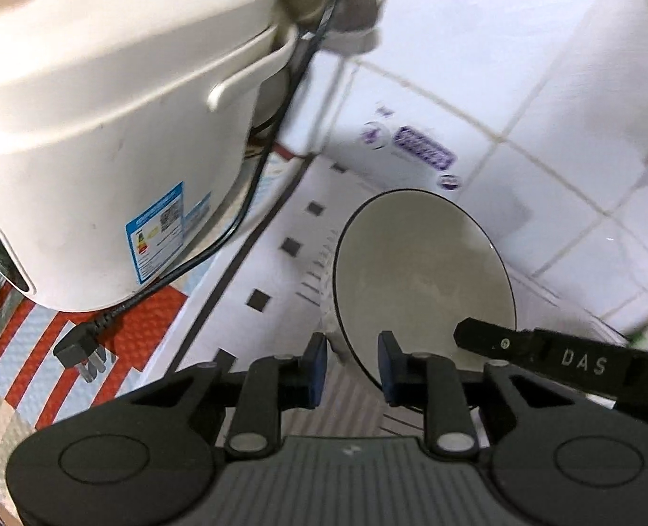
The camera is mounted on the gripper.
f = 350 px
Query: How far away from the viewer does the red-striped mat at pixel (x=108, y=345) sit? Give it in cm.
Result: 22.1 cm.
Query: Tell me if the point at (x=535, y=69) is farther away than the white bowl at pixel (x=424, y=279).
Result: Yes.
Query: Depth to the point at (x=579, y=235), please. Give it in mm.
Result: 321 mm.
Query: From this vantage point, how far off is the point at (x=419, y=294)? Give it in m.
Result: 0.182 m.
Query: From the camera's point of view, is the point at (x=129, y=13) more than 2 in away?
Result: Yes.
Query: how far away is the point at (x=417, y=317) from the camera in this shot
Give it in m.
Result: 0.176 m.
